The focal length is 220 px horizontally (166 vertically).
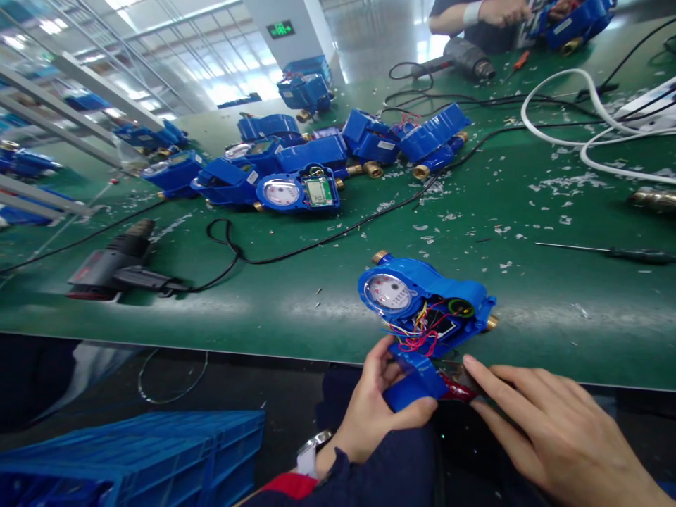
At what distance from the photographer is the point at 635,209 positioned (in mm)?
255

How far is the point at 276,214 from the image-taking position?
1.773 feet

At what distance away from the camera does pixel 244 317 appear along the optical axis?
0.403m

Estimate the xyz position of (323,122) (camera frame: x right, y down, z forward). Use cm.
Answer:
(-4.3, -58.5, 77.3)

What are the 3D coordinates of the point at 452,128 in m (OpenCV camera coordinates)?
(0.210, -0.306, 0.377)

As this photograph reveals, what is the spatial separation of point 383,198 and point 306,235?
7.39 inches

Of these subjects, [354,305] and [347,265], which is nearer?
[354,305]

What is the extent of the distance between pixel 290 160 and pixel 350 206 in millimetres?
167

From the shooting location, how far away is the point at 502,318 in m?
0.251

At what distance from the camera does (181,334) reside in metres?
0.427

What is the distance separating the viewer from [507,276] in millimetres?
277

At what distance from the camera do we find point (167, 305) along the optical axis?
488 millimetres

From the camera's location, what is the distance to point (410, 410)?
0.181 metres

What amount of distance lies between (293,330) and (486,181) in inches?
19.34

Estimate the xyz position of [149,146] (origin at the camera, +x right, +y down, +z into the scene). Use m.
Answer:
(-0.641, -0.498, 0.914)

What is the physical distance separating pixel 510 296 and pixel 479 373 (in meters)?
0.160

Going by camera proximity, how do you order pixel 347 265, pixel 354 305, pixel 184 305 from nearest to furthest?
pixel 354 305
pixel 347 265
pixel 184 305

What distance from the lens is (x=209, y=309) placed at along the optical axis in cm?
44.4

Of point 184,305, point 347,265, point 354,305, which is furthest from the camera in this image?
point 184,305

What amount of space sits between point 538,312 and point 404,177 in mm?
404

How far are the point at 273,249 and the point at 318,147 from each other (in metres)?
0.284
